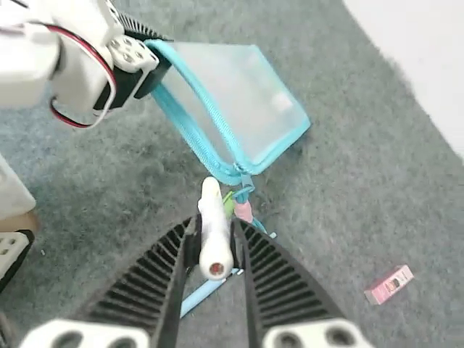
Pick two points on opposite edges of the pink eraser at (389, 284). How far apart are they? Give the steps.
True size ≈ 2.0 cm
Edges: (385, 278), (395, 292)
Size in the image = √((395 − 385)² + (292 − 278)²) = 17 px
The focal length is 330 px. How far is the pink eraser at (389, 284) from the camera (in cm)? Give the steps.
Depth = focal length × true size / size in the image = 330 × 2.0 / 17 = 38.8 cm
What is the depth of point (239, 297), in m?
0.325
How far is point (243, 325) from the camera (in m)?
0.319
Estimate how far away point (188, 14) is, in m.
0.415
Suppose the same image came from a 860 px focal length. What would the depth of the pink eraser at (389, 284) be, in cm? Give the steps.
Depth = focal length × true size / size in the image = 860 × 2.0 / 17 = 101.2 cm
